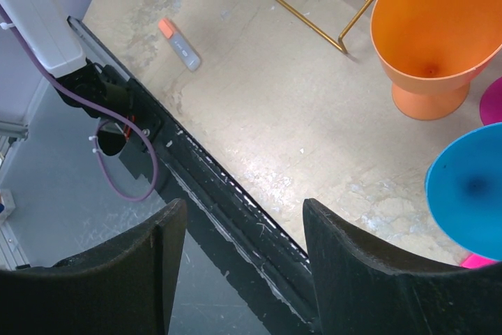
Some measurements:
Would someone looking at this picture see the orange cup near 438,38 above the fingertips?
yes
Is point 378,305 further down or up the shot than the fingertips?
down
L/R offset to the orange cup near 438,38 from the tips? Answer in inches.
6.5 right
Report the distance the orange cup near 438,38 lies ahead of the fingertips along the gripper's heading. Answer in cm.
16.7
